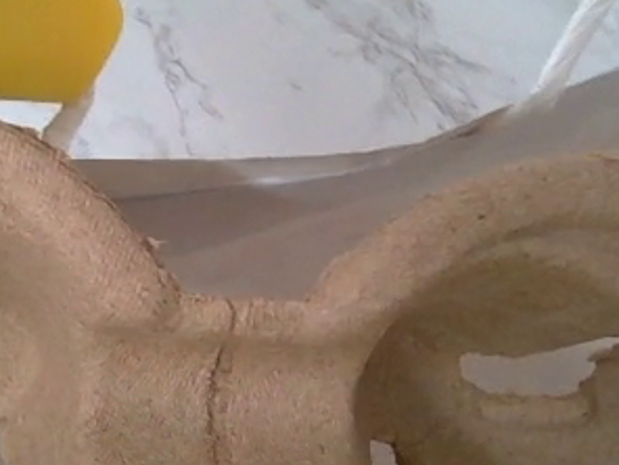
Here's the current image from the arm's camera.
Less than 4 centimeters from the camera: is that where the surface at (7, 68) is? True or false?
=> false
